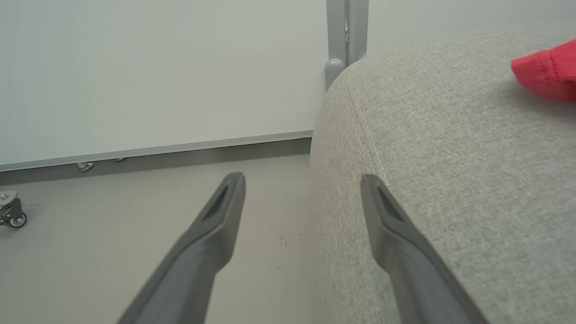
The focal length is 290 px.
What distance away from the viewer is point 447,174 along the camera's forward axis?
13.9 cm

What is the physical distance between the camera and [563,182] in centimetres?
11.2

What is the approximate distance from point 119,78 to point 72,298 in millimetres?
417

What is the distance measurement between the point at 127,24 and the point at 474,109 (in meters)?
0.583

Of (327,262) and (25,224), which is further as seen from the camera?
(25,224)

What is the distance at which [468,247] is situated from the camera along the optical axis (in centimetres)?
11.1

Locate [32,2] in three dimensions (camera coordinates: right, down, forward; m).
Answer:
(-0.454, -0.283, 0.496)

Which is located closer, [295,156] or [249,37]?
[249,37]

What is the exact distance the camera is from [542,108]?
0.146m

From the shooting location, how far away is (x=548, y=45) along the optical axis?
0.205m

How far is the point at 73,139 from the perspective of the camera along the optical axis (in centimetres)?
67.3

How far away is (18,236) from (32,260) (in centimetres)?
10.5

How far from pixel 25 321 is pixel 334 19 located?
74.6 cm

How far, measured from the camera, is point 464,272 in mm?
106

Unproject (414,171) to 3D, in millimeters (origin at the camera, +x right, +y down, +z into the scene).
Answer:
(66, 5, 151)

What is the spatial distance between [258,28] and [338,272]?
1.613 ft

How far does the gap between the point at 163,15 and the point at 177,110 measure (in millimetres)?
193

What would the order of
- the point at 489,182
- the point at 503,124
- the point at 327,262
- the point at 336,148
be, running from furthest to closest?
the point at 336,148 > the point at 327,262 > the point at 503,124 > the point at 489,182

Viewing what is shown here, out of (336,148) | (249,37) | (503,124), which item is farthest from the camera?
(249,37)

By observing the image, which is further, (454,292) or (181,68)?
(181,68)

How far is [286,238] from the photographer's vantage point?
53.2 centimetres

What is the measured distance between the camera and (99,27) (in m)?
0.527

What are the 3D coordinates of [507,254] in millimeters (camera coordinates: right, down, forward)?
(79, 34, 103)
